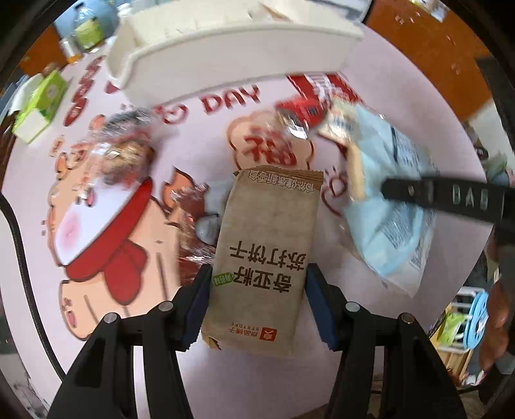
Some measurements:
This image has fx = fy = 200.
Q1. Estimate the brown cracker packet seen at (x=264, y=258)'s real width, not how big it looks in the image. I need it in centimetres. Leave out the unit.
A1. 5.3

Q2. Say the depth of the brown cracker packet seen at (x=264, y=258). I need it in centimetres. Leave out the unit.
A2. 11.0

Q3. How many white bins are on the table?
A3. One

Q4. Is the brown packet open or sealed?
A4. The brown packet looks sealed.

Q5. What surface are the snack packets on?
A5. They are on a pale pink round table with a cartoon print.

